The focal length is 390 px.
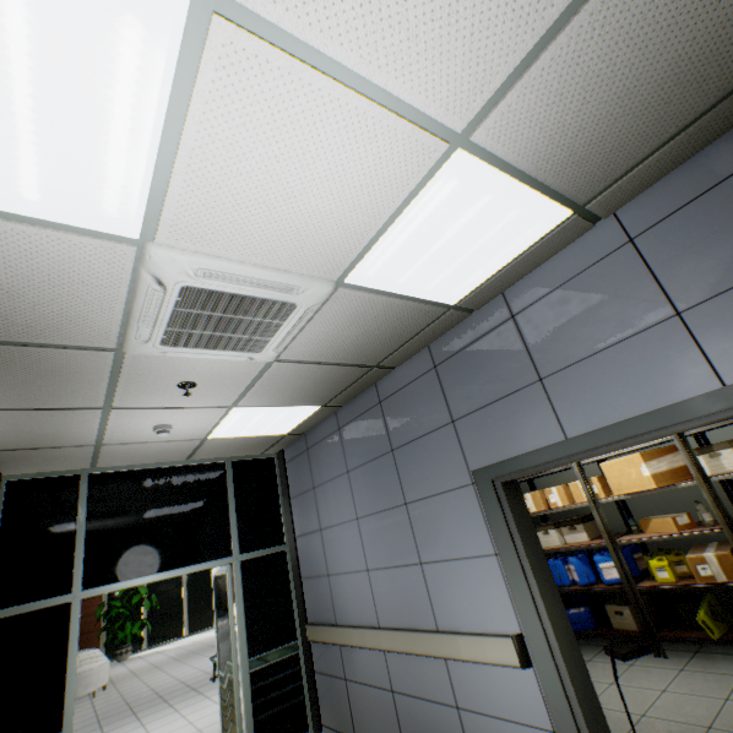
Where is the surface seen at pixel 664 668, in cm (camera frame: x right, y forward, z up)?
(313, 423, -317)

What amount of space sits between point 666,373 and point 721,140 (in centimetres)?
116

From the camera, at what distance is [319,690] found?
4568mm

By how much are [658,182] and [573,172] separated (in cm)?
61

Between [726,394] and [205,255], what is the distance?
2.51m

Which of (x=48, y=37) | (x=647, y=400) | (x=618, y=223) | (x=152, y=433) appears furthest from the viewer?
(x=152, y=433)

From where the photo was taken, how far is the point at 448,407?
10.6 ft

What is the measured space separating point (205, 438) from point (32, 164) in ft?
11.7

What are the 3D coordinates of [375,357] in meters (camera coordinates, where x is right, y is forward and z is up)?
(0.08, 3.41, 0.08)

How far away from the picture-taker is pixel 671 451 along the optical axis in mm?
4703

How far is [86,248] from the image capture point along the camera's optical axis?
1651mm

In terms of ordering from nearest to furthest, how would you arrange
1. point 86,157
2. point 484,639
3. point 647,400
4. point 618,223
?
point 86,157, point 647,400, point 618,223, point 484,639

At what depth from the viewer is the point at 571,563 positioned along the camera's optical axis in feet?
17.5

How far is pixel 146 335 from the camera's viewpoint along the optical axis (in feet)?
7.34

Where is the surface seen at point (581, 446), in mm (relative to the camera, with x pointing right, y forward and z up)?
(1266, 2336, -471)

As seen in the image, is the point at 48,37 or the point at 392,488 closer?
the point at 48,37

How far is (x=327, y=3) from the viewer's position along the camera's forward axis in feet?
3.51

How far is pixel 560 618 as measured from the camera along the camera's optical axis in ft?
8.31

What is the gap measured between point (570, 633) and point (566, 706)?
370 millimetres

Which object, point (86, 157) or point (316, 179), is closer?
point (86, 157)

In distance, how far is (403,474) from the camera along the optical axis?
142 inches

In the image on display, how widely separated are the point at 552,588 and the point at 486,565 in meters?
0.44
